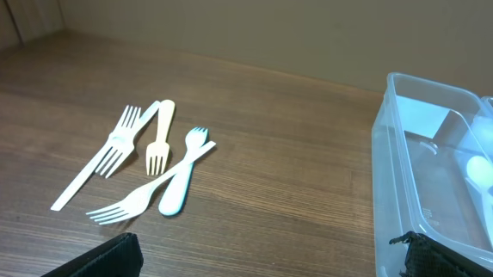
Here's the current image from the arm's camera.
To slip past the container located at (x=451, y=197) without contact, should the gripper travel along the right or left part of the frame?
Left.
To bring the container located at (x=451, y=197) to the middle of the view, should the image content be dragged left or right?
Left.
